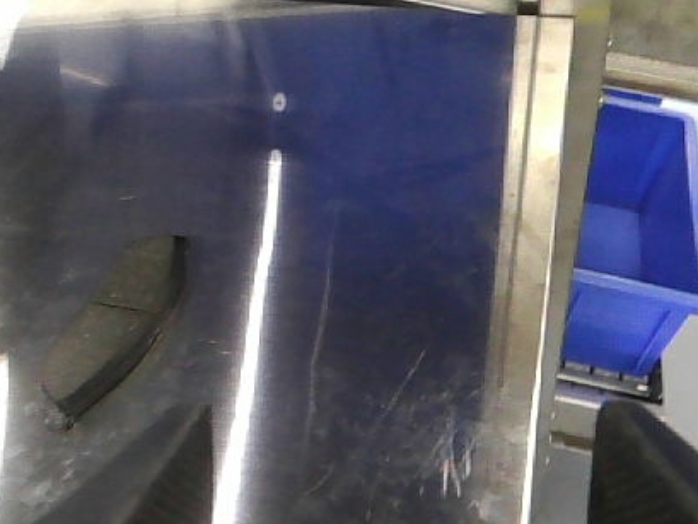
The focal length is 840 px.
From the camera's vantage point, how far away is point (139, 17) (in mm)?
607

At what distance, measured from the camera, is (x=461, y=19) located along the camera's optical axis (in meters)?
0.578

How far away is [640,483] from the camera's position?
9.8 cm

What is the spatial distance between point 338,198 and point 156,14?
240 mm

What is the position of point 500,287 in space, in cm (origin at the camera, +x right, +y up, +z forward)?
(7.5, -1.3, 41.1)

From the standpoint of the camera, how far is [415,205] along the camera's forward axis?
45.7 centimetres

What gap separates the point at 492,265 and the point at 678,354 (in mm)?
1015

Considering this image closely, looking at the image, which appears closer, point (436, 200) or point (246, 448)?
point (246, 448)

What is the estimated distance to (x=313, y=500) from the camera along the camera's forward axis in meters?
0.342

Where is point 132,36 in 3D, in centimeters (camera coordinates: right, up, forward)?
(-14.8, 15.5, 59.2)

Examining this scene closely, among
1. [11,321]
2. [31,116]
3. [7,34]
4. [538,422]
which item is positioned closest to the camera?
[538,422]

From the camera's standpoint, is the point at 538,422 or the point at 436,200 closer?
the point at 538,422

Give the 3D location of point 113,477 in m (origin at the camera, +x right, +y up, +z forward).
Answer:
(-0.026, -0.024, 0.098)

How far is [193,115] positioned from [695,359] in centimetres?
104.1

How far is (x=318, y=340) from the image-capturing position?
1.307ft

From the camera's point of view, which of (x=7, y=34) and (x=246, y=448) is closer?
(x=246, y=448)

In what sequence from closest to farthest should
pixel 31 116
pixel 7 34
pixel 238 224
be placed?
pixel 238 224
pixel 31 116
pixel 7 34

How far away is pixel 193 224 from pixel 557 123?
0.717 feet

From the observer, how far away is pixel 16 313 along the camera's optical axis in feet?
1.388

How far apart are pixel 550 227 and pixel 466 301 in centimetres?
6.7

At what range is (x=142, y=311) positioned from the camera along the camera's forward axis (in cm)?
40.2

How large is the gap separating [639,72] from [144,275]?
1.471 feet

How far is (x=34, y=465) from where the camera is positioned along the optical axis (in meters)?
0.364
